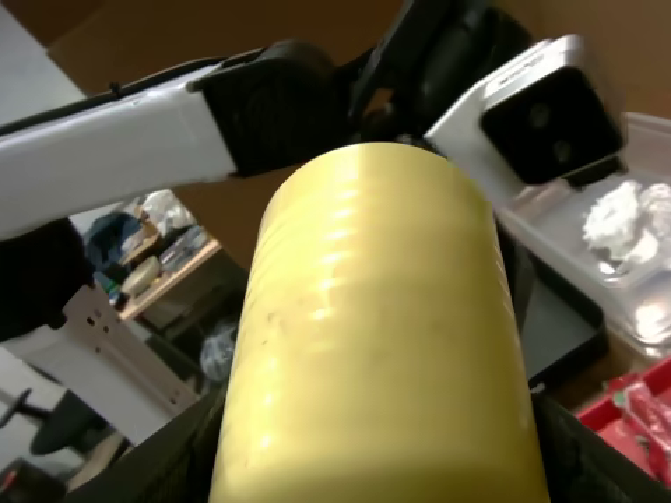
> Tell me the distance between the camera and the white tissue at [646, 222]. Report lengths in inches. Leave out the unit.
18.7
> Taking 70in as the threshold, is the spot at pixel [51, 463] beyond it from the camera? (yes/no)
yes
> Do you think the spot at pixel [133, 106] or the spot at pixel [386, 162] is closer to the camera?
spot at pixel [386, 162]
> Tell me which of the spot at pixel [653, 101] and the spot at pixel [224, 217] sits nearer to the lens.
spot at pixel [653, 101]
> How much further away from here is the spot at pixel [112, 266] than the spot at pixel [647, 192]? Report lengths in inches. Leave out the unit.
72.8
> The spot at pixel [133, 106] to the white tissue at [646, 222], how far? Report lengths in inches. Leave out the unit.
20.0
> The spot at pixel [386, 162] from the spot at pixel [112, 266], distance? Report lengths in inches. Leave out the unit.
99.1
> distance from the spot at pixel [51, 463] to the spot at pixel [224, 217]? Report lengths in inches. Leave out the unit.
92.6
